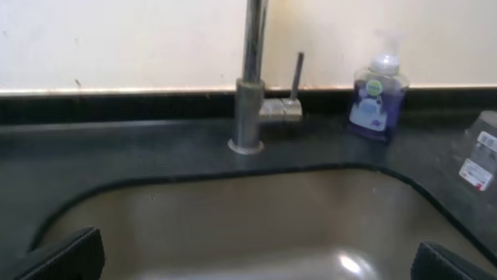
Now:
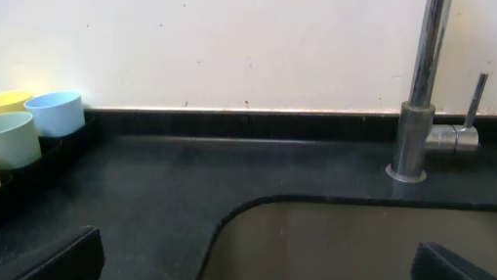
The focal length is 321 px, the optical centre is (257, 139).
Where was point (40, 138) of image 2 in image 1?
out of view
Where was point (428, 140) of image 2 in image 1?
[260, 113]
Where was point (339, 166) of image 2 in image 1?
[185, 145]
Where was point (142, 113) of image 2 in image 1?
out of view
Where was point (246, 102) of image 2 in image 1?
[77, 82]
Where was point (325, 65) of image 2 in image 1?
[164, 41]
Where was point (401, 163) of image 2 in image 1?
[241, 137]
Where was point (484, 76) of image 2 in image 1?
[302, 55]
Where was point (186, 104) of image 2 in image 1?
out of view
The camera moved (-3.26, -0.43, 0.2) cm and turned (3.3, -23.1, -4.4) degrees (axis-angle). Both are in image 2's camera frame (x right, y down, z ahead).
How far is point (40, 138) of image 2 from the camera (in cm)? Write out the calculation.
Match in image 1: out of view, so can't triangulate
Depth ≈ 47.4 cm
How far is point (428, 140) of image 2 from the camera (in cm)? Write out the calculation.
Match in image 1: (260, 113)
Lens distortion: small
Without the rotation = (260, 113) rotated by (-3.3, 23.1, 4.4) degrees = (399, 136)
Parallax in x = 399 - 428 = -29 px
Pixels from centre = 399 - 257 = 142 px
Depth = (focal length · move right - pixels from centre · move ahead) / parallax = (321 · (-3.26) - 142 · 0.2) / (-29) = (-1046.46 - 28.4) / (-29) = -1074.86 / (-29) = 37.1 cm
